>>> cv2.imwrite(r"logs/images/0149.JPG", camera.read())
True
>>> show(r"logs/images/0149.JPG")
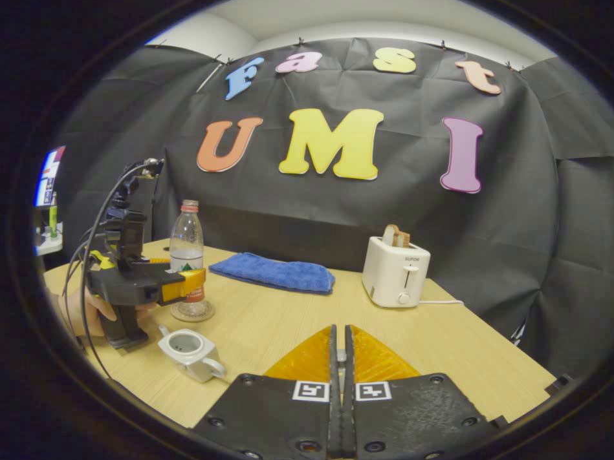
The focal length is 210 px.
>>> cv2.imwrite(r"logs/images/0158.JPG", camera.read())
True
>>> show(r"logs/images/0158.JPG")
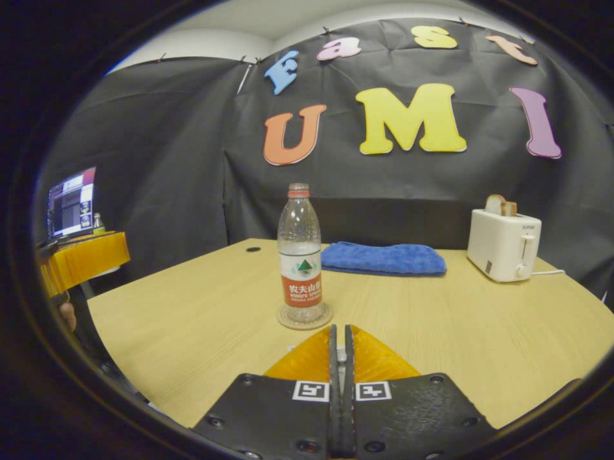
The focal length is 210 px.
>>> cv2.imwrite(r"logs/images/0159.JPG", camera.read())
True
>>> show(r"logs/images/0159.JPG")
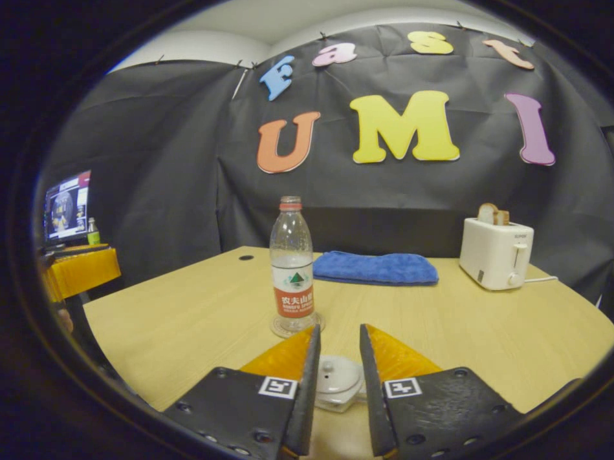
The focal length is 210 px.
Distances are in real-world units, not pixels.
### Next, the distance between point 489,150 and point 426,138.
21.1 cm

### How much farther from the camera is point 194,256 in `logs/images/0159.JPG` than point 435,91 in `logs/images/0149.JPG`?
45.2 cm

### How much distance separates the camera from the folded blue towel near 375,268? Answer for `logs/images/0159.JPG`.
49.5 cm

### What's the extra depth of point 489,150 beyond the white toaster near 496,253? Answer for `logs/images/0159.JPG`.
10.6 cm

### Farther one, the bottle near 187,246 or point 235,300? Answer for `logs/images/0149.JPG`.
Point 235,300

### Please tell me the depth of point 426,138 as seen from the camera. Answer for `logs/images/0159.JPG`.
51.7 cm

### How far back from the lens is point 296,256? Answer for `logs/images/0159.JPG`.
27.5 cm

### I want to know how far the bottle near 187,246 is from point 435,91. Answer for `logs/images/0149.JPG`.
98.0 cm

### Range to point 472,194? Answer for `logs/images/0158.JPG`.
45.2 cm

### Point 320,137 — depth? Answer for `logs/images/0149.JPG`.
68.8 cm

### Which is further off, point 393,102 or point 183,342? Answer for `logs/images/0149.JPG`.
Point 393,102

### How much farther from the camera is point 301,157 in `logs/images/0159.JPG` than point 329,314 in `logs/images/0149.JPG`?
38.5 cm

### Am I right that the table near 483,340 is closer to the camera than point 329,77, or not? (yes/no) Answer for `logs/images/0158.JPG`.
Yes

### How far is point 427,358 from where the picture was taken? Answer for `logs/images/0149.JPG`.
22.4 cm

